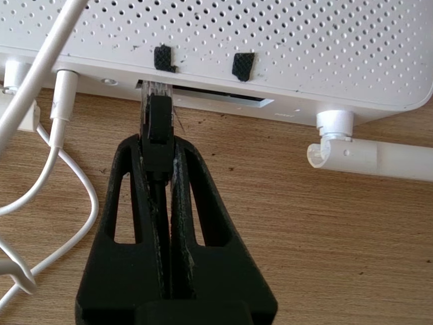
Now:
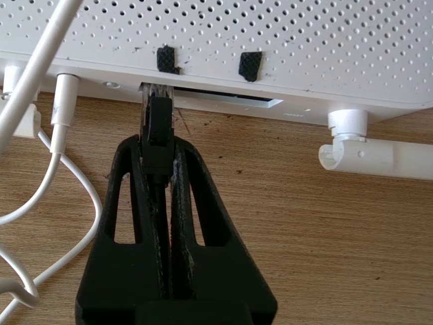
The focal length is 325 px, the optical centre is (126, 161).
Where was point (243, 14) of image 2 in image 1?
[237, 16]
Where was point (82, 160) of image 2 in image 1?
[79, 155]
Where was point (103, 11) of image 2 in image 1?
[103, 10]
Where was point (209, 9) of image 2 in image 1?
[205, 10]
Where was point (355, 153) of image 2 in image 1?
[341, 152]
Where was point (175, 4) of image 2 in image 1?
[172, 5]
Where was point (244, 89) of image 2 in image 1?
[237, 89]
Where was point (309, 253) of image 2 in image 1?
[297, 249]
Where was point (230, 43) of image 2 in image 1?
[225, 44]
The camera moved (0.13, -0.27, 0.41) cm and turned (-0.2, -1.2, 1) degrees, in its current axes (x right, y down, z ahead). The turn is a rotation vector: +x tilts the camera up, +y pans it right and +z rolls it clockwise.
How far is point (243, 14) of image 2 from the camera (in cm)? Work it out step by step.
Same point in image 1: (237, 16)
Lens distortion: small
Without the rotation = (237, 16) rotated by (0.2, 1.2, -1) degrees = (242, 12)
Parallax in y = 12 - 14 = -2 px, too small to triangulate
Depth: about 12.0 cm
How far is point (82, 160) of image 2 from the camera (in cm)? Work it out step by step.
Same point in image 1: (79, 155)
Lens distortion: small
Without the rotation = (79, 155) rotated by (0.2, 1.2, -1) degrees = (86, 155)
Parallax in y = 155 - 160 = -5 px, too small to triangulate
Depth: about 14.5 cm
